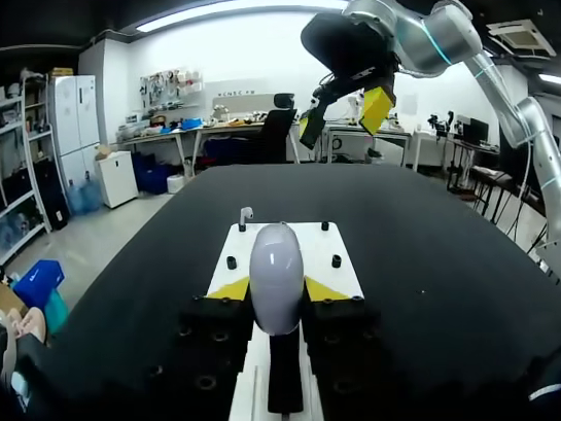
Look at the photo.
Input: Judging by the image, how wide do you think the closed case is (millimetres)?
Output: around 22 millimeters
